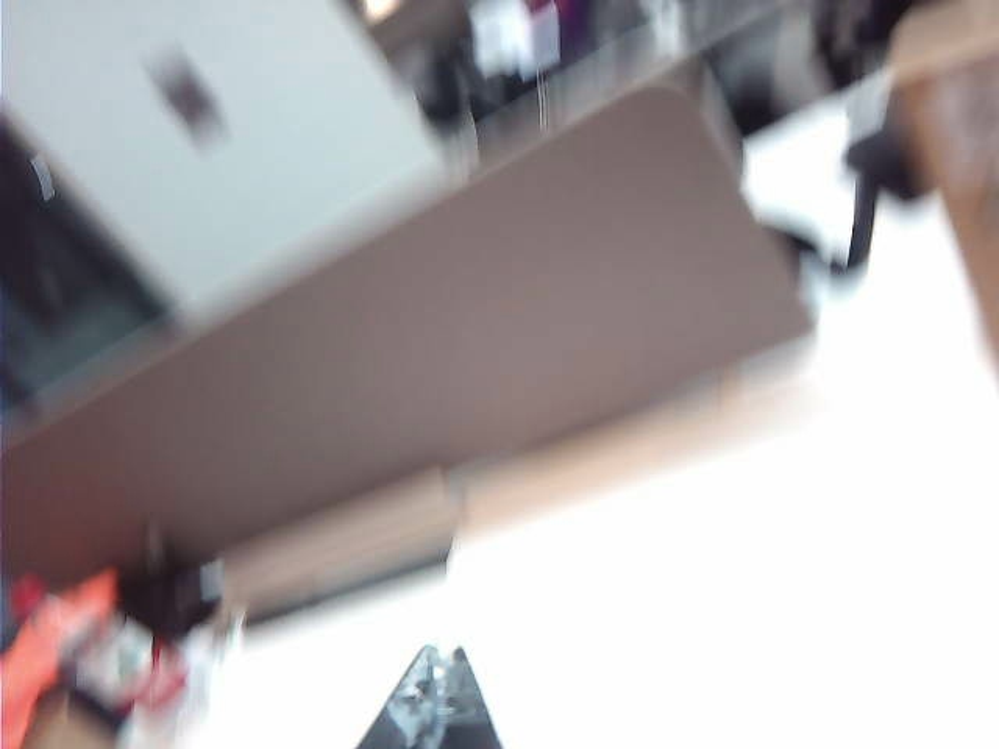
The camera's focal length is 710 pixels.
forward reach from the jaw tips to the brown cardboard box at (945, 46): 33 cm
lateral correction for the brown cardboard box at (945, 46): right
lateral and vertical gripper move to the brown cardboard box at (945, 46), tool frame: 22 cm to the right; 4 cm up
